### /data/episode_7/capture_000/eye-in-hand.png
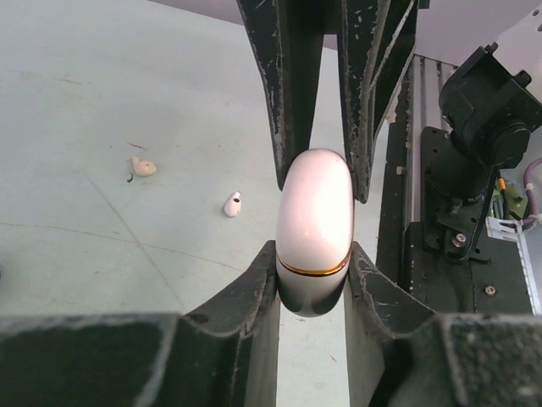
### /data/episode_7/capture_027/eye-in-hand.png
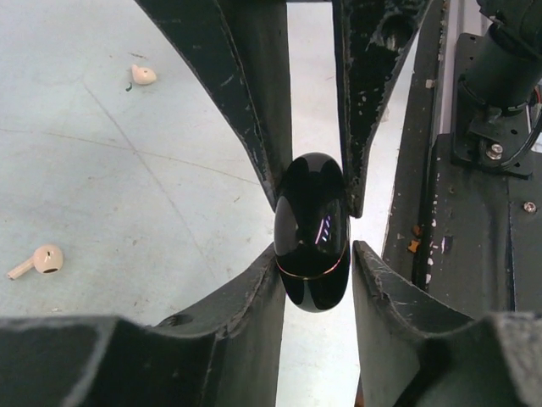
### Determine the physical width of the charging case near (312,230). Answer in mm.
24

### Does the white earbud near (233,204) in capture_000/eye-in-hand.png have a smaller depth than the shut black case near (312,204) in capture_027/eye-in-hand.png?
no

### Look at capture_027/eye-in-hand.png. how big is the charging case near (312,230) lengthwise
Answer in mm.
55

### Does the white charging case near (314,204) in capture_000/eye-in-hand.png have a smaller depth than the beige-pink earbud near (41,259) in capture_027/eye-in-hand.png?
yes

